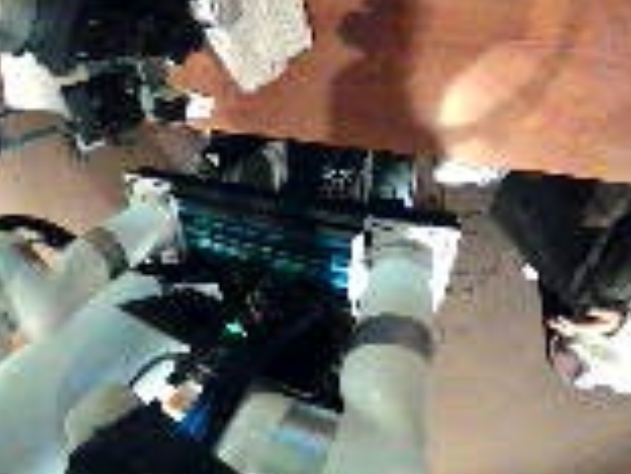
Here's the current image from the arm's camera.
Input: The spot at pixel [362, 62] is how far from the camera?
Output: Its depth is about 0.270 m.
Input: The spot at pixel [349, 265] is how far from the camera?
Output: Its depth is about 0.484 m.
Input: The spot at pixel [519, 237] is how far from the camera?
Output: Its depth is about 0.731 m.
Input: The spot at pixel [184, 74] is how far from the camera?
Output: Its depth is about 0.331 m.
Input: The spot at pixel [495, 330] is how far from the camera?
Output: Its depth is about 1.388 m.
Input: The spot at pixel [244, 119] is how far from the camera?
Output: Its depth is about 0.343 m.
